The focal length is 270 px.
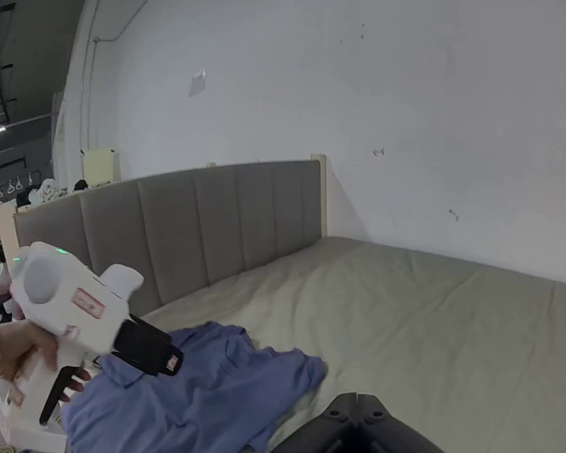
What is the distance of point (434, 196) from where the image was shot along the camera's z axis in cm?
95.4

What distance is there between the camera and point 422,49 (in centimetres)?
86.9

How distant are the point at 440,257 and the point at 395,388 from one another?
72.1 centimetres

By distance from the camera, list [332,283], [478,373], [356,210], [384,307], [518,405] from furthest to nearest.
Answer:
[356,210] > [332,283] > [384,307] > [478,373] > [518,405]

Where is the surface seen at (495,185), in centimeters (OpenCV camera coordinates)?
(74.1, -18.7, 78.0)

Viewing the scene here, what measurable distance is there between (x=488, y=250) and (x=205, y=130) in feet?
6.02

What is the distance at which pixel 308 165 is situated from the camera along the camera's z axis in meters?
1.16

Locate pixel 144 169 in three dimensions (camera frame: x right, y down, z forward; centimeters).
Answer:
(-147.2, -63.9, 272.3)

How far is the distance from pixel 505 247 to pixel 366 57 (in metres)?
0.97

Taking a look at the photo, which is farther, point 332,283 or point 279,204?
point 279,204

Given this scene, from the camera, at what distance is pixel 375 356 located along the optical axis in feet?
1.43

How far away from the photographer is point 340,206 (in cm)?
125.7

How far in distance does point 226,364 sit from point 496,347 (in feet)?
1.77

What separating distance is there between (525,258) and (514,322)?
45.7 cm

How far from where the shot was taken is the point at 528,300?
0.53 metres

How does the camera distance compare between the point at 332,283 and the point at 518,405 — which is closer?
the point at 518,405

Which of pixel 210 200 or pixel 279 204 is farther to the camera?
pixel 279 204

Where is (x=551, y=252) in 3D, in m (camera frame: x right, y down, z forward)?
(0.944, 0.040, 0.649)

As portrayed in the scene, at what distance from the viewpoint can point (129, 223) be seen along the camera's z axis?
0.65 m

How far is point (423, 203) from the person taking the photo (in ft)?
3.25

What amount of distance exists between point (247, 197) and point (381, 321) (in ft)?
1.94

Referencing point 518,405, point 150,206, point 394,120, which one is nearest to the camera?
point 518,405

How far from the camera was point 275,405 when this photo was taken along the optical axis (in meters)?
0.35
